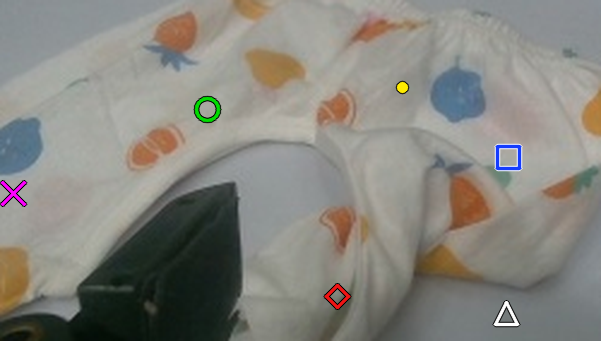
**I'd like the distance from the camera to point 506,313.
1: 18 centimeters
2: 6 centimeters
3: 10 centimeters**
1

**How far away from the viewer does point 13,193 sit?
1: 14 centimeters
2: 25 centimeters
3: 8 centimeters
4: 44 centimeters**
2

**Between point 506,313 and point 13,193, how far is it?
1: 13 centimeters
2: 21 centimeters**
2

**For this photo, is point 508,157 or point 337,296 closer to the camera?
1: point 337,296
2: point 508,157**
1

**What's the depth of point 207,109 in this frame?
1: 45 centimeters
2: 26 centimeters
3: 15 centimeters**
2

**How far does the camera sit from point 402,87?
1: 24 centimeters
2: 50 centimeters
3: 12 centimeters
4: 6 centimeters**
1

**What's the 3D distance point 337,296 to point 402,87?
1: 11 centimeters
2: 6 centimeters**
1

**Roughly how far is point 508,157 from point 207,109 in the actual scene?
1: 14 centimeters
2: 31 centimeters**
1

